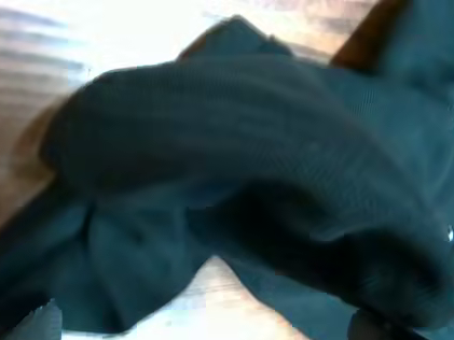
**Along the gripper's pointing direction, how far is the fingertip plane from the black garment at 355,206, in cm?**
Around 1.3 centimetres forward.

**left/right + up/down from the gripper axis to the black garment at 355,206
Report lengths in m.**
You'd move 0.041 metres to the right and 0.028 metres up.

